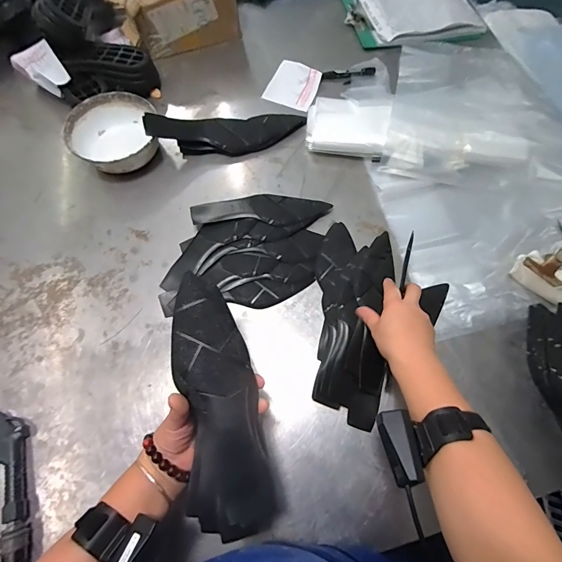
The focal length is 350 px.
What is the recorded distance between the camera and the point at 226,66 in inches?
28.94

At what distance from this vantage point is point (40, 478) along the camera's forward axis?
475mm

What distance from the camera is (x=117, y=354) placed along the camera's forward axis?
1.740 ft

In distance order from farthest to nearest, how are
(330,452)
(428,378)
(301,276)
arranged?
(301,276)
(330,452)
(428,378)

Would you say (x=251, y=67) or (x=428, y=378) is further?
(x=251, y=67)

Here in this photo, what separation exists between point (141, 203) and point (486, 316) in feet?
1.981

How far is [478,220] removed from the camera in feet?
1.901

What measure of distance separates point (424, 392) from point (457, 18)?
831 mm

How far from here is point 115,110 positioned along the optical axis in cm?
65.1

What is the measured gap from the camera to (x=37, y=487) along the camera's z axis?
470mm

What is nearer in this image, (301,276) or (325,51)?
(301,276)

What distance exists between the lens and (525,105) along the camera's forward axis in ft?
2.087

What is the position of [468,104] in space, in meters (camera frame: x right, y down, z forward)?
(0.360, -0.337, 0.632)

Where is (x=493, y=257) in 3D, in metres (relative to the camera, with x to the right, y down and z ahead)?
(0.354, -0.039, 0.554)

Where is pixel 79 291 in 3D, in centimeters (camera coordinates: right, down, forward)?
(-31.3, 1.5, 56.5)

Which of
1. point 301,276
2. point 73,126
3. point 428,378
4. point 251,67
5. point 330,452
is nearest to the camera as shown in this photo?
point 428,378

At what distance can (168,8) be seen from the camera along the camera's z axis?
0.659 meters

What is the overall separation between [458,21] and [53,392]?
105.0cm

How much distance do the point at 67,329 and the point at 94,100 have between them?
0.405 m

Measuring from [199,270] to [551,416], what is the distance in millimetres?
566

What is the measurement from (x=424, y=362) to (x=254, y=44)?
0.742 metres

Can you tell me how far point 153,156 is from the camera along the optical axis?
2.118ft

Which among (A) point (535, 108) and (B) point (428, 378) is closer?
(B) point (428, 378)
